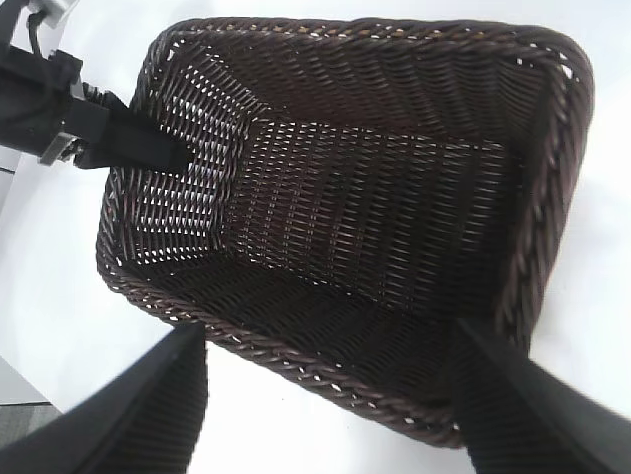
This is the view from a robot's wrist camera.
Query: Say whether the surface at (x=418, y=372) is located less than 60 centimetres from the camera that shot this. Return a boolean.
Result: True
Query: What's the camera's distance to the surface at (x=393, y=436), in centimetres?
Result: The depth is 32.6 centimetres.
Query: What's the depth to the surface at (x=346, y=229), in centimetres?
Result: 37.1 centimetres.
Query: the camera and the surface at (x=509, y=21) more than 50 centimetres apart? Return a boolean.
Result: False
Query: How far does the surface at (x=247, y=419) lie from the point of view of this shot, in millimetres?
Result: 393 millimetres, roughly.
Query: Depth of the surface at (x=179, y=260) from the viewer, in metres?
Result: Estimated at 0.390 metres.
